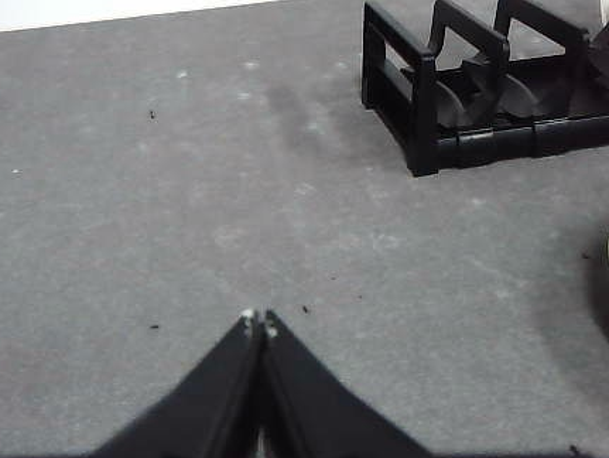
**Question:** How far from the camera would you say the spot at pixel x=492, y=173 is? Reply in plain English.
**Answer:** 16.1 inches or so.

**Question:** Tell me which of the flat dark grey mottled table at x=81, y=204 and the spot at pixel x=171, y=280 sits nearer to the lens. Reply in plain English.
**Answer:** The spot at pixel x=171, y=280 is the nearer one.

**Question:** Guess how far the spot at pixel x=601, y=177 is from the lens. Reply in plain English.
**Answer:** Close to 15.7 inches.

**Question:** The spot at pixel x=277, y=427 is how far from the camera? Reply in plain English.
**Answer:** Close to 3.9 inches.

**Question:** Estimate how far from the lens the spot at pixel x=221, y=55 is. Reply in plain English.
**Answer:** Maybe 23.5 inches.

**Question:** Depth reading at the spot at pixel x=252, y=402? Reply in plain English.
**Answer:** I'd say 4.4 inches.

